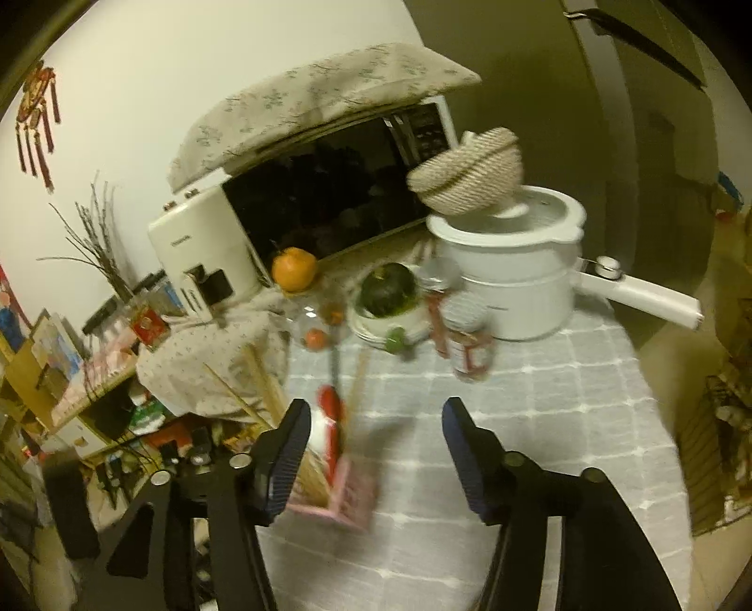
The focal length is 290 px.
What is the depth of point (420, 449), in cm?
34.0
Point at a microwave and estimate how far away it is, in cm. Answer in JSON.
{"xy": [335, 191], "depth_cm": 49.4}
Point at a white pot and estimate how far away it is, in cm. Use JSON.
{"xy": [518, 255], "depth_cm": 30.4}
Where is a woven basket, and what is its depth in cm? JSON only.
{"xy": [471, 176], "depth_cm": 30.8}
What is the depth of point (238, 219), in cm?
47.1
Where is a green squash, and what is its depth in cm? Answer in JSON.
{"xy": [387, 289], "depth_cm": 45.9}
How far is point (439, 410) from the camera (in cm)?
37.5
